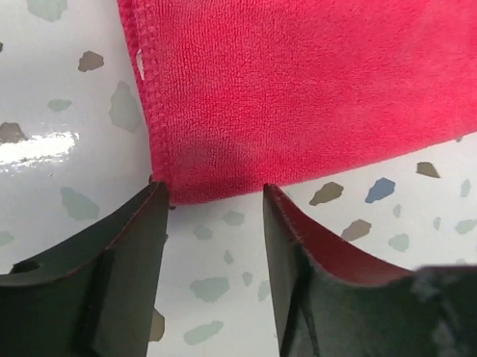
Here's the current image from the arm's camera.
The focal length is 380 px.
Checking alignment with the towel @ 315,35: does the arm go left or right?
Right!
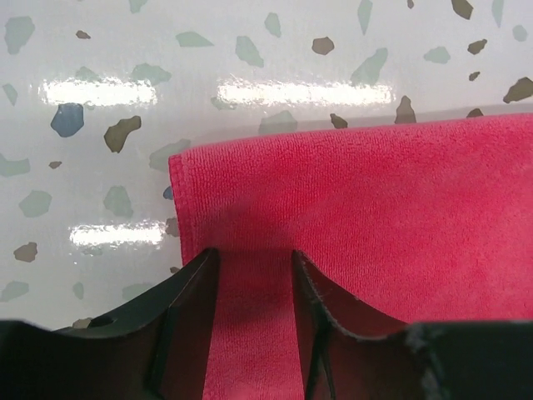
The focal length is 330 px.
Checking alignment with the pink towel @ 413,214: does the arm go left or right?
Right!
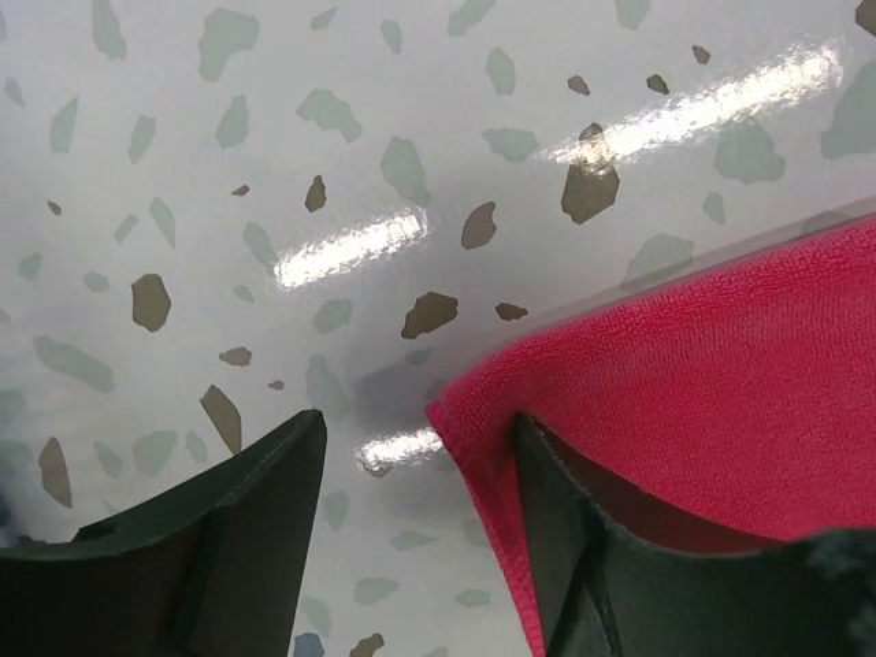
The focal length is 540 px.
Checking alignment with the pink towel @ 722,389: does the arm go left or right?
Right!
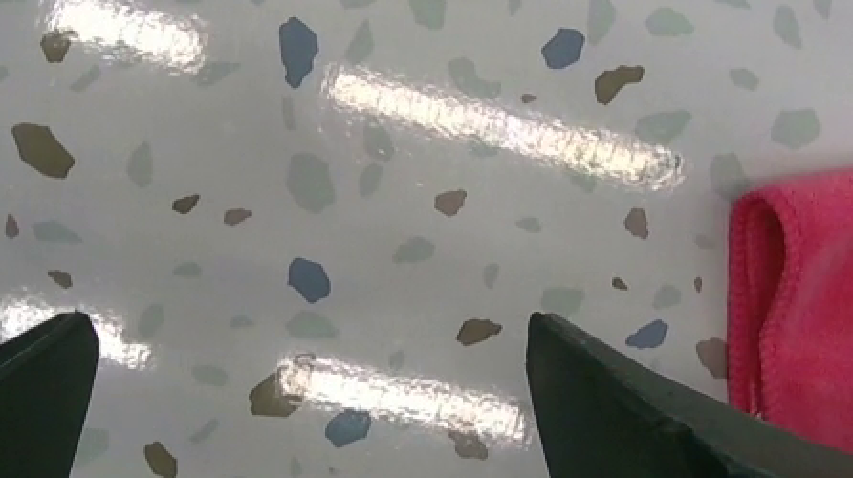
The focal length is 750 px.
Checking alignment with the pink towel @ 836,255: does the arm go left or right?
Right!
